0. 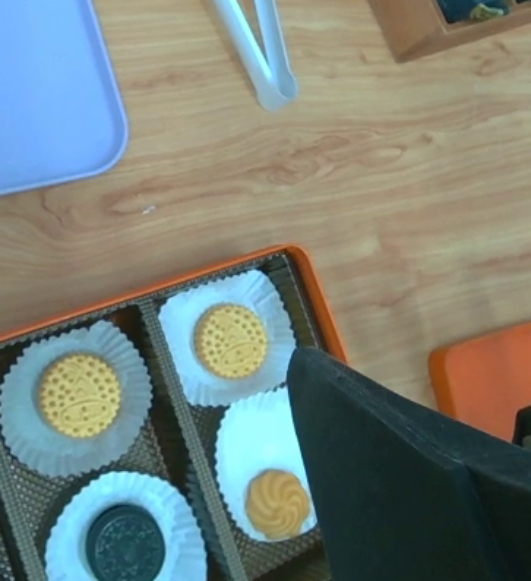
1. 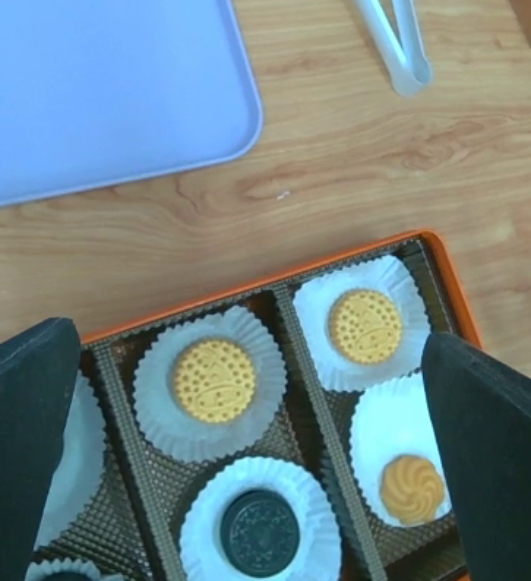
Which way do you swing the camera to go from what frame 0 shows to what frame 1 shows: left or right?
left
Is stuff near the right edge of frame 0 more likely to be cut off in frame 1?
yes
